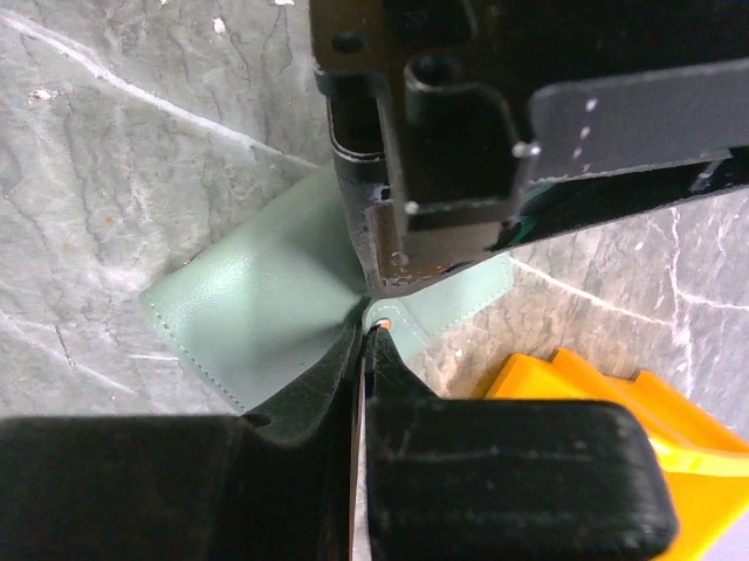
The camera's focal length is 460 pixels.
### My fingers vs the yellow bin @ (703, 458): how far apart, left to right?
133 millimetres right

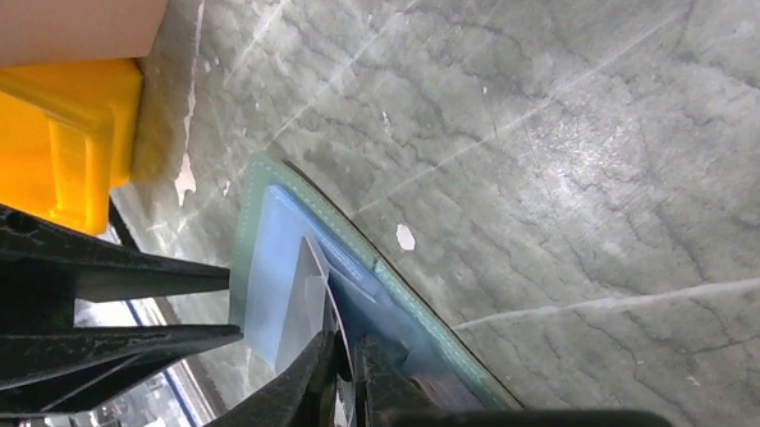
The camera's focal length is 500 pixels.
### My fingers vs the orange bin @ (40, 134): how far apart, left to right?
197 millimetres left

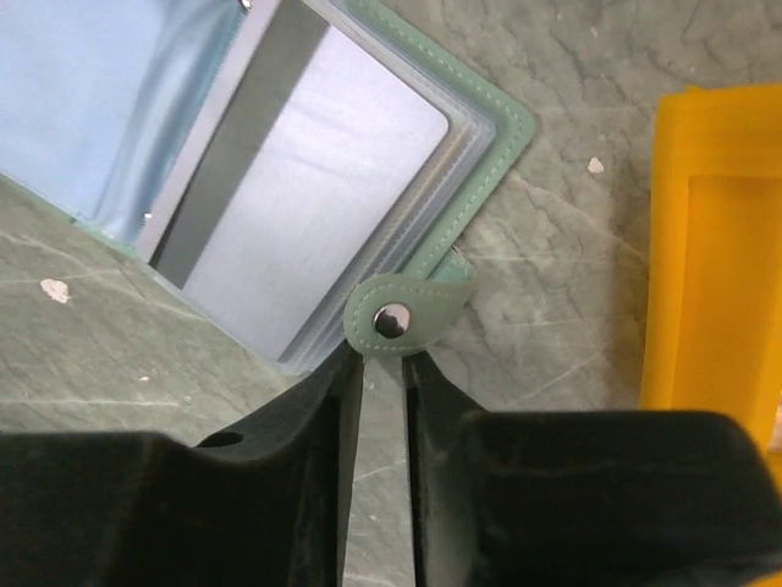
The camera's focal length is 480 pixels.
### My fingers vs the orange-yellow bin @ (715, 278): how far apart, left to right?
69 millimetres right

